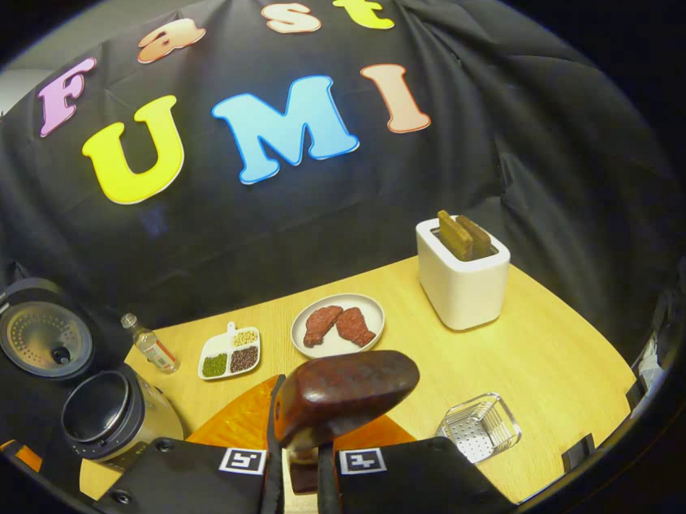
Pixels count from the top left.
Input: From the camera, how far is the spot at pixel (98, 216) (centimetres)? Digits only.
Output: 50.3
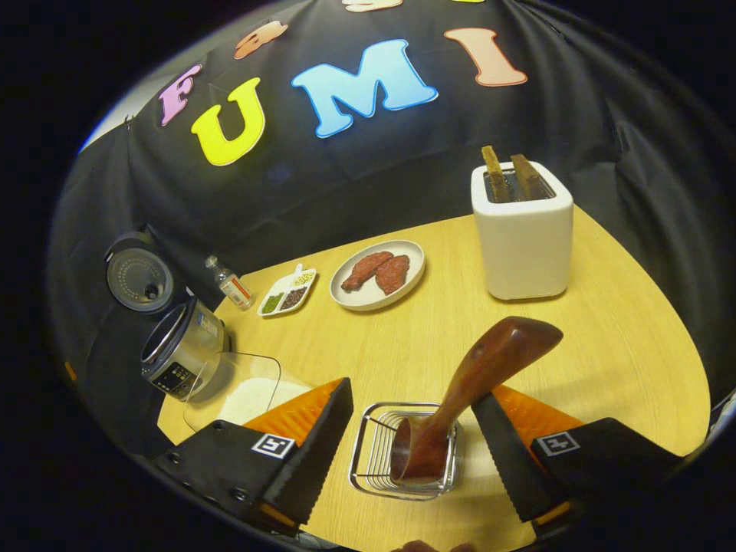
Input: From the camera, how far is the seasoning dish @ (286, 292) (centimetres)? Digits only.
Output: 60.8
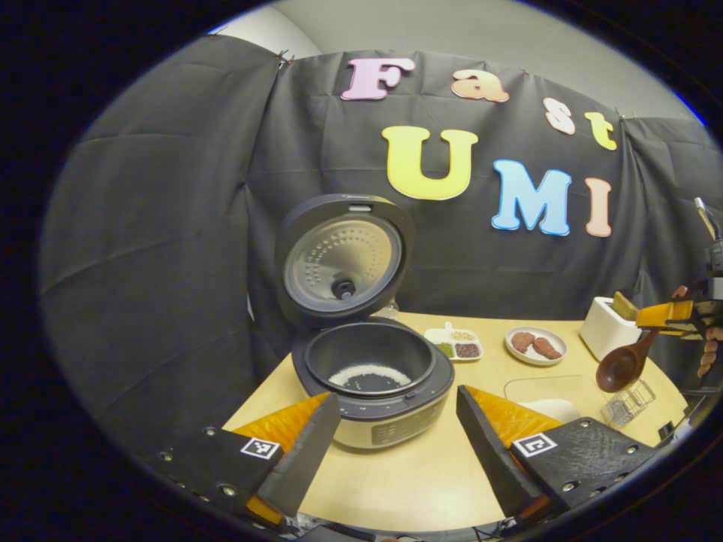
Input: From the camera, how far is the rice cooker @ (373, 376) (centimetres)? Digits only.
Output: 45.2
